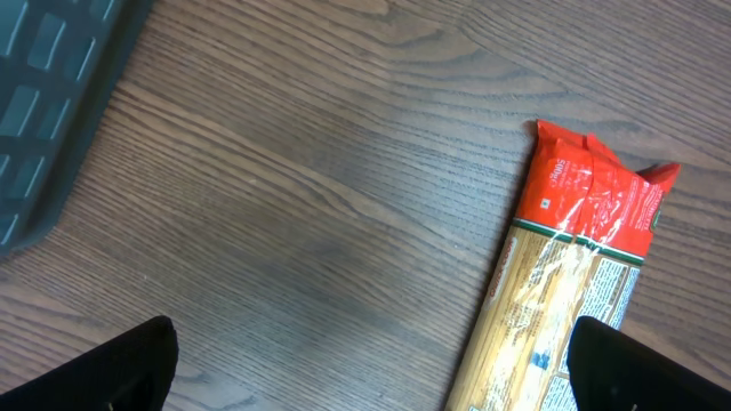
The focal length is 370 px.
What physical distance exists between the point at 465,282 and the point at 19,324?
31.6 centimetres

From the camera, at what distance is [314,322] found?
258mm

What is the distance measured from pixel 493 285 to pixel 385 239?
7.7 cm

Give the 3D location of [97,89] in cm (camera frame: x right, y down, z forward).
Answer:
(-17.0, -7.4, 23.1)

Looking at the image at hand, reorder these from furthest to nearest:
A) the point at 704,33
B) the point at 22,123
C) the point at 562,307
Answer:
1. the point at 704,33
2. the point at 562,307
3. the point at 22,123

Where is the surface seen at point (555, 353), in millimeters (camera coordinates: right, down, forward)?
(115, 89, 223)

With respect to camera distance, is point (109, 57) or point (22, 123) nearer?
point (22, 123)

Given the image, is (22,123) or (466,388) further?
(466,388)

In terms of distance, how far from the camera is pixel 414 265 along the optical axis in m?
0.256

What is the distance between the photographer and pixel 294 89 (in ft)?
0.826

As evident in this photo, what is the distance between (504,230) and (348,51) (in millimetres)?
161

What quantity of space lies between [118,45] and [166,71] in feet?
0.097

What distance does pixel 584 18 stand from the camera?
24.8cm

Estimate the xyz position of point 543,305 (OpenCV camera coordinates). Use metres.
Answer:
(0.106, 0.059, 0.223)

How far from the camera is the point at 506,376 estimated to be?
0.745ft

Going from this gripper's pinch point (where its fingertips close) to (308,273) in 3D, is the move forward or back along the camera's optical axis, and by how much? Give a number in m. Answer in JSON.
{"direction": "forward", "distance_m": 0.162}

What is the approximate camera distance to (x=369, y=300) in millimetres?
257

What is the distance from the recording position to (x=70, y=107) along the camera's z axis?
0.208m

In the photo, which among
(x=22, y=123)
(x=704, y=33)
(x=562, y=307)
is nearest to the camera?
(x=22, y=123)

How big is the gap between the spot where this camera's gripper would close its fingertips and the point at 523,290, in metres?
0.164

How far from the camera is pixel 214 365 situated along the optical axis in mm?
260

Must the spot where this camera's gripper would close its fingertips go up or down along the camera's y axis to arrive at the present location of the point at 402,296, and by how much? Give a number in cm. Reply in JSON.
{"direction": "down", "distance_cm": 2.8}

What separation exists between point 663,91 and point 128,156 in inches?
14.54

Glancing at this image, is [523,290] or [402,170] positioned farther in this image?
[402,170]

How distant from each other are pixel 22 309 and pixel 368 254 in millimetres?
249

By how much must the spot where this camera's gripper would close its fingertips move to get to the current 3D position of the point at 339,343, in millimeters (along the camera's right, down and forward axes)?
(-18, 61, 163)

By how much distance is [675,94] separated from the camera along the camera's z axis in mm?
250
